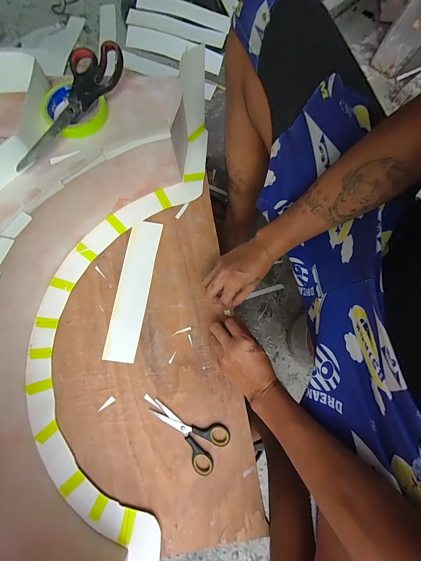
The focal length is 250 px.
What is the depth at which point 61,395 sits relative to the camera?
0.42 meters

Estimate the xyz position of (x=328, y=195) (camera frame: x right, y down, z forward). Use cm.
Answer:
(14.6, -10.6, 30.6)

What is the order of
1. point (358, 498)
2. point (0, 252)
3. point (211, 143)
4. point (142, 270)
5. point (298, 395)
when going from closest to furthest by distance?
point (358, 498)
point (0, 252)
point (142, 270)
point (298, 395)
point (211, 143)

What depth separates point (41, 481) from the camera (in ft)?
1.23

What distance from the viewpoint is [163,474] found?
39.4cm

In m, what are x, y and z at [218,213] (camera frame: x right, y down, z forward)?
(0.024, -0.198, 0.724)

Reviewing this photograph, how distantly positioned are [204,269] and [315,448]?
1.039 feet

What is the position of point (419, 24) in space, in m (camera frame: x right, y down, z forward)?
(0.631, -0.774, 0.743)

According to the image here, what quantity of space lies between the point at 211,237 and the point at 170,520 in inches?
18.75

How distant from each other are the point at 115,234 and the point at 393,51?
1124mm

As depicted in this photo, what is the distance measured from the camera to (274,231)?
0.37 metres

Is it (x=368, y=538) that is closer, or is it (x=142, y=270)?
(x=368, y=538)

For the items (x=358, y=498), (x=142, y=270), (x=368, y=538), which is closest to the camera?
(x=368, y=538)

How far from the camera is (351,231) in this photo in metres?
0.33

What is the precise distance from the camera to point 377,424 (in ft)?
0.94

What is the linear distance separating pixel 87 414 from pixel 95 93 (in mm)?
502

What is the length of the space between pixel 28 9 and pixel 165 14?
56.6 centimetres

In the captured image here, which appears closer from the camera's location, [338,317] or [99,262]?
[338,317]

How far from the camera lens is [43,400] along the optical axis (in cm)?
41.4

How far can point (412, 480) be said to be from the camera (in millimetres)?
257

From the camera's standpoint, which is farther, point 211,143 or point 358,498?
point 211,143

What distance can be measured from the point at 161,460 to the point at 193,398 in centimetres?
10.6

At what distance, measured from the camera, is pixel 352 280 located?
324 millimetres
